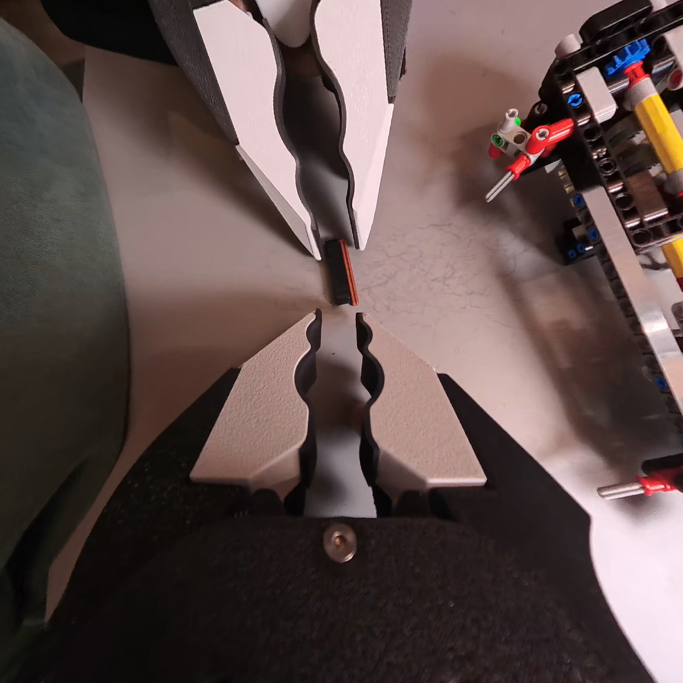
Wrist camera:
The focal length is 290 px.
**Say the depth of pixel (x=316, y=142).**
From where the picture was taken, pixel (x=316, y=142) is about 0.185 metres away.

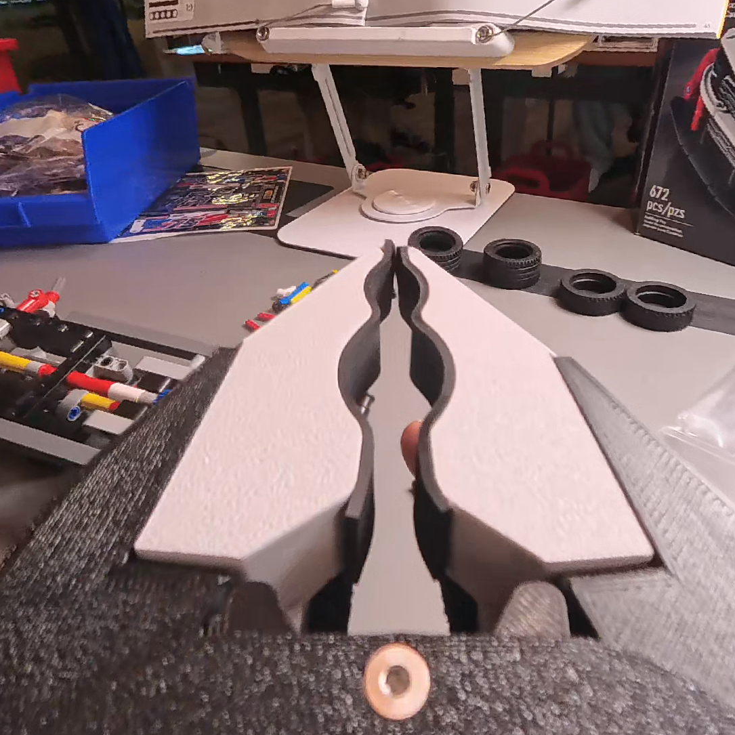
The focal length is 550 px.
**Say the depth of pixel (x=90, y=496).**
From where the picture was taken, pixel (x=90, y=496) is about 0.076 metres away.

